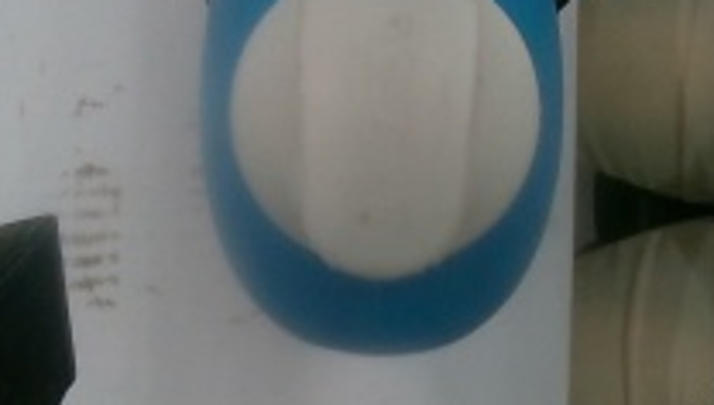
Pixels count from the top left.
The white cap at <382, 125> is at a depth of 0.077 m.
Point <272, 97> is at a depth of 0.082 m.
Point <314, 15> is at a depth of 0.080 m.
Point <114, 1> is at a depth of 0.373 m.
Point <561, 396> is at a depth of 0.372 m.
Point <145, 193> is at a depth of 0.374 m.
